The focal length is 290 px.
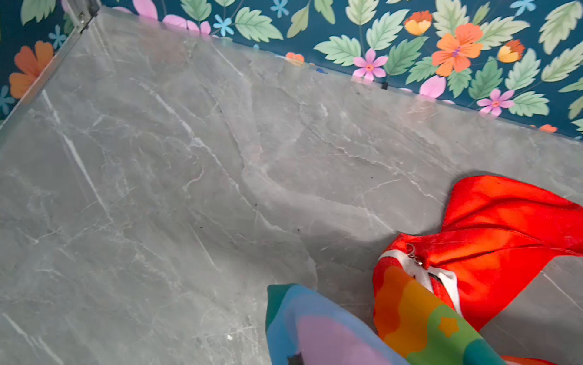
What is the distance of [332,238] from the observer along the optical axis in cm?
36.1

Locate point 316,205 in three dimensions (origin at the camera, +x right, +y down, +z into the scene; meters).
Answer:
(0.034, 0.030, 0.380)

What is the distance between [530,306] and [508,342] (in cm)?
6.4

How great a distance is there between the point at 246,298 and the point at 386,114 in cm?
34.4

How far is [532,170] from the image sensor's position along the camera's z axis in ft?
1.525

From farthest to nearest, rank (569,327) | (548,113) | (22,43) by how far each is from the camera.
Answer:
(548,113) → (22,43) → (569,327)

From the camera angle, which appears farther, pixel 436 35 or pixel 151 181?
pixel 436 35

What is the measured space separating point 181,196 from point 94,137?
5.22 inches

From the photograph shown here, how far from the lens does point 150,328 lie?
29.3 cm

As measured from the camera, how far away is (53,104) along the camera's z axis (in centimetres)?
40.5

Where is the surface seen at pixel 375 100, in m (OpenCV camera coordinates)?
(0.142, -0.128, 0.490)

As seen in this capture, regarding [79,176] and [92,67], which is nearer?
[79,176]

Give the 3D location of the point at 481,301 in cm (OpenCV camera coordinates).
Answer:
(23.1, 13.4, 32.6)

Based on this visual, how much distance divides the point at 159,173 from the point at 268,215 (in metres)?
0.142

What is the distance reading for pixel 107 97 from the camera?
0.422 meters

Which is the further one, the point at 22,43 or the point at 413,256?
the point at 22,43

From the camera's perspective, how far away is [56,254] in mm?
317

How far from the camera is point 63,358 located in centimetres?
27.4

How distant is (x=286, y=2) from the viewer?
1.517 ft

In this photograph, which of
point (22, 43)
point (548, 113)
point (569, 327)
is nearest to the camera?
point (569, 327)

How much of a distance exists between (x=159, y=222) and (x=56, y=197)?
0.370 feet

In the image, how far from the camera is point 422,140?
0.461 metres

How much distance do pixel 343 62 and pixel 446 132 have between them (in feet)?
0.685
